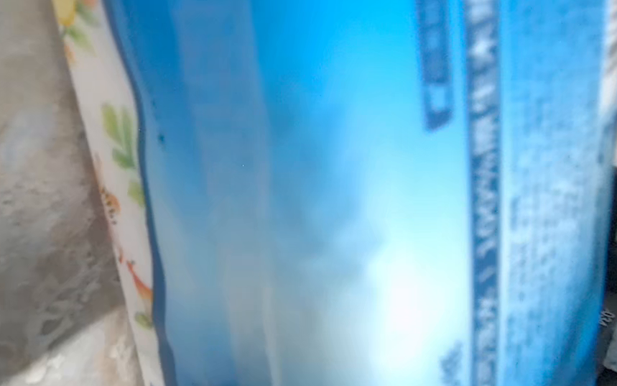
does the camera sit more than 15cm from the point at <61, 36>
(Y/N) N
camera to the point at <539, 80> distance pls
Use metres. ~0.074m
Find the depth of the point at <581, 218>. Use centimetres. ~9.6cm
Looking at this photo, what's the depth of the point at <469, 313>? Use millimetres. ~75mm
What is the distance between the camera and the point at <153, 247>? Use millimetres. ~84mm
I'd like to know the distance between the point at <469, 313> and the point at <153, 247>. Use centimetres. ~4.9cm
